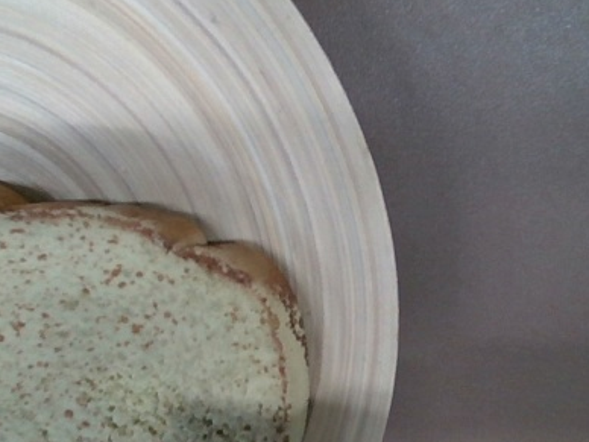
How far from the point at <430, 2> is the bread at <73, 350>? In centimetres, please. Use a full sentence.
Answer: The straight-line distance between the bread at <73, 350> and the point at <430, 2> is 15.7 centimeters.
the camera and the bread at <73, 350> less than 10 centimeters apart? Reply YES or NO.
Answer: NO
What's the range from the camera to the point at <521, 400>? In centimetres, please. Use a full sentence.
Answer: The depth of the point at <521, 400> is 21.6 centimeters.
